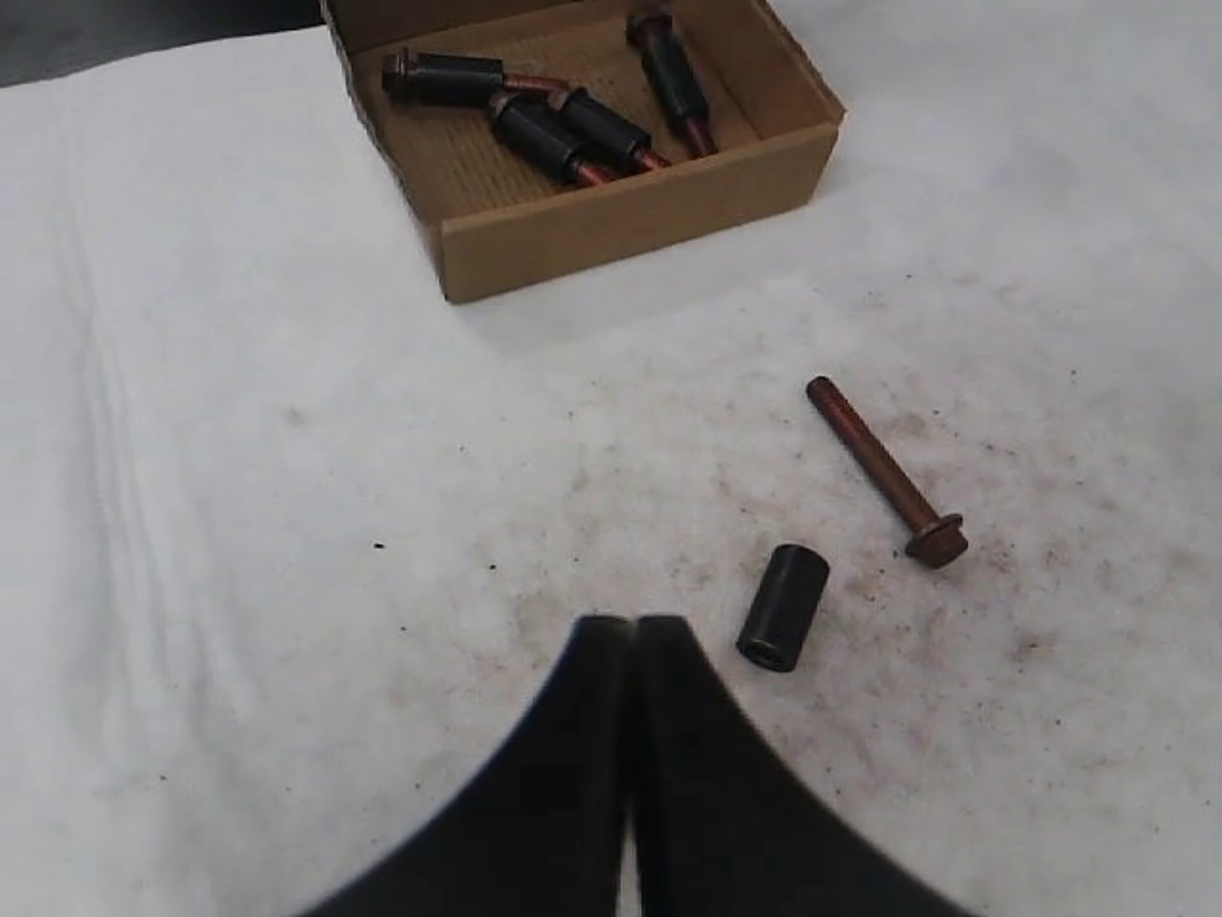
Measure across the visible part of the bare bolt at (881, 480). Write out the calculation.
Real span ≈ 6.4 cm
Opposite edges: (823, 419), (956, 558)
Span in the image = √((956 - 823)² + (558 - 419)²) = 192 px
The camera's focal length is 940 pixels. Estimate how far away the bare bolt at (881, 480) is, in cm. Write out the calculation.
Depth = focal length · real span / span in the image = 940 · 6.4 / 192 = 31.3 cm
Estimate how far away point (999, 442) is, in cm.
32.4
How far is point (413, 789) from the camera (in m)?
0.250
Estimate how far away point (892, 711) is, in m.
0.272
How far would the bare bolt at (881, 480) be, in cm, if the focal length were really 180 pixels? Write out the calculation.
Depth = focal length · real span / span in the image = 180 · 6.4 / 192 = 6.0 cm
